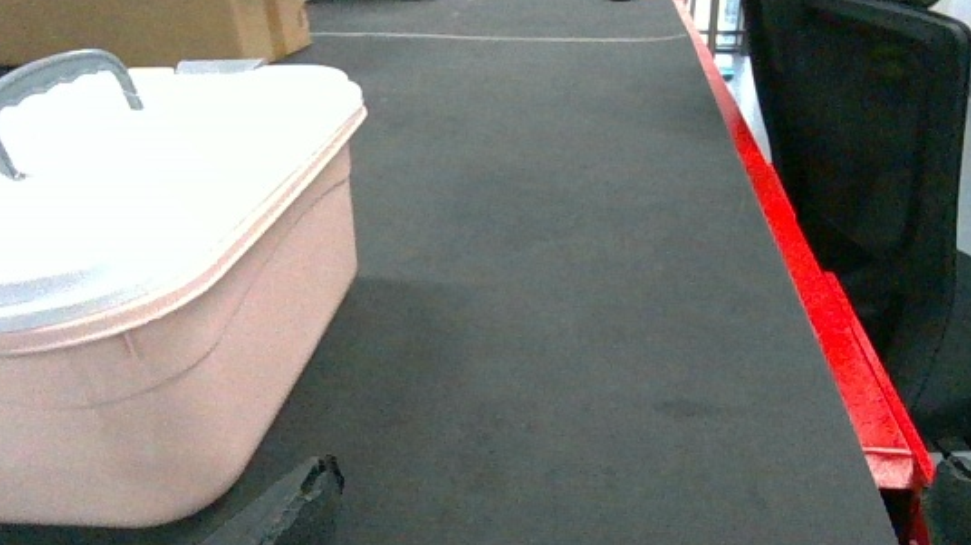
Measured at the fingertips, my distance to the box at (x=154, y=355) is 0.264 metres.
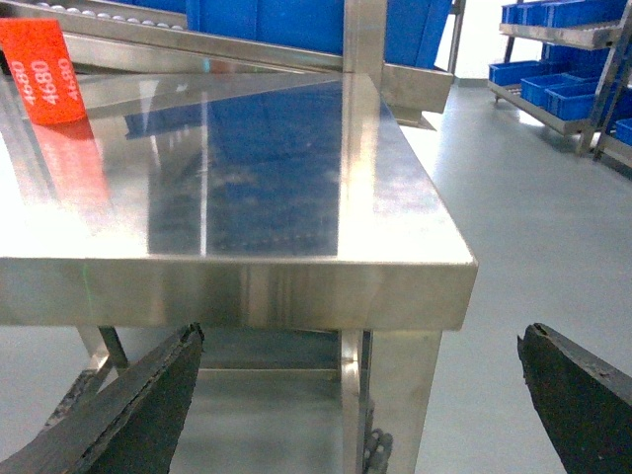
Measured at the fingertips, my distance to the marker at (x=42, y=70) is 0.392 metres.
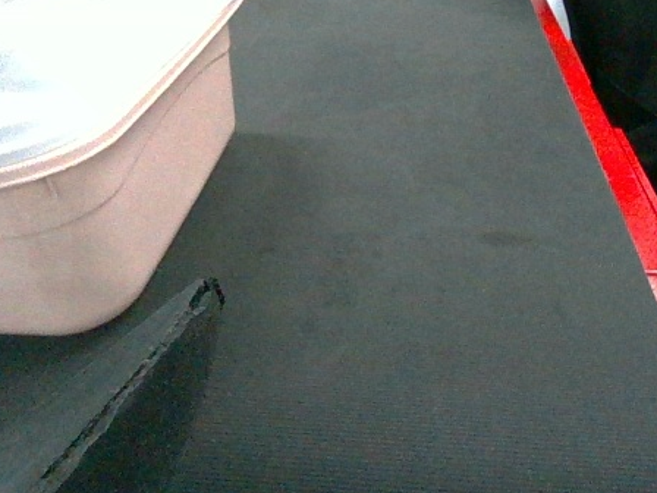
Measured at the fingertips, my distance to the box at (x=84, y=195) is 0.267 metres.
